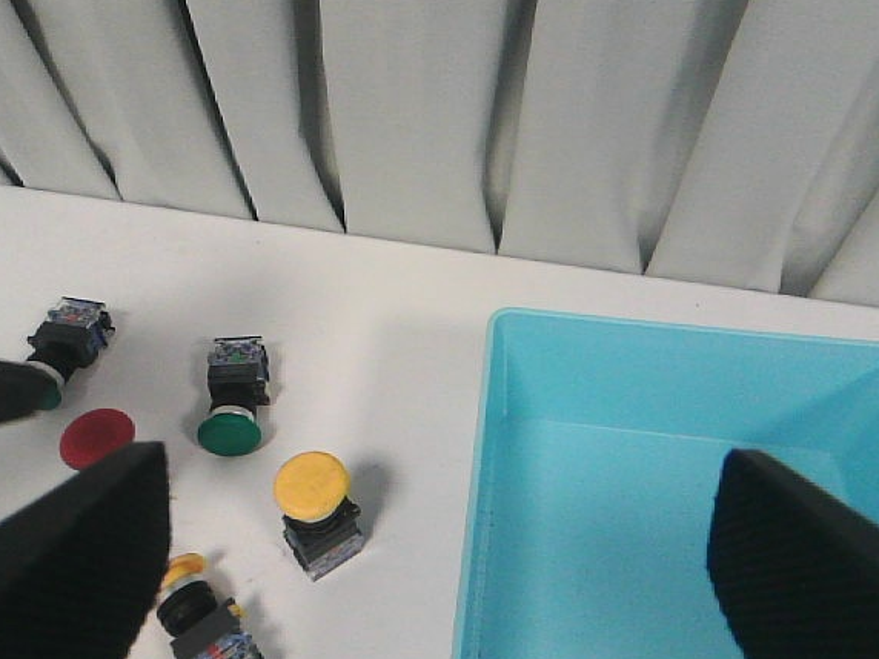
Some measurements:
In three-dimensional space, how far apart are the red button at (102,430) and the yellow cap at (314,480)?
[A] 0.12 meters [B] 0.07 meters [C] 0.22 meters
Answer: [A] 0.12 meters
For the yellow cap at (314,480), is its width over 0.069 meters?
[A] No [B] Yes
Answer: [A] No
